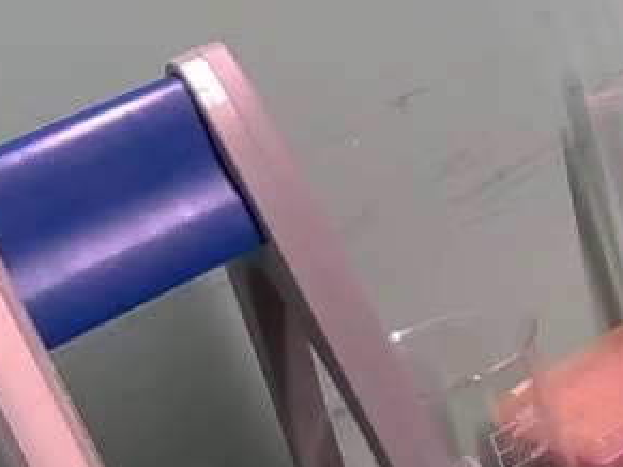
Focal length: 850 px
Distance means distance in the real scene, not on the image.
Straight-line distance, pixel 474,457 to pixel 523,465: 0.025 m.
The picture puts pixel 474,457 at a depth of 0.378 m.
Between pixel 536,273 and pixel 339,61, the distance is 0.192 m.
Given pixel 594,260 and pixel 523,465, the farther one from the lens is pixel 594,260.
